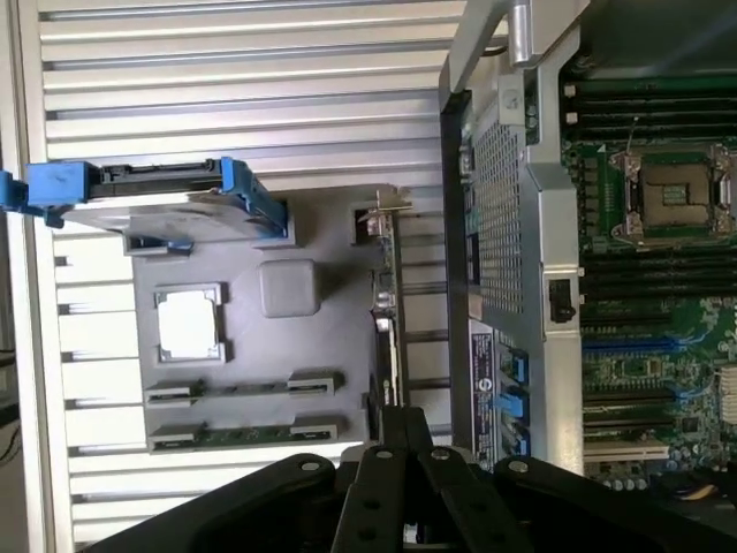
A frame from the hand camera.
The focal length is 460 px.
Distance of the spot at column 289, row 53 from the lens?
372mm
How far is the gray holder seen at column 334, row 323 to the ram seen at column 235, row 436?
119mm
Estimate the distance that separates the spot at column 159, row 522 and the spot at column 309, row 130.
338mm
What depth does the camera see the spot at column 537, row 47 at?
204mm
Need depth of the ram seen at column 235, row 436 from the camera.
359mm
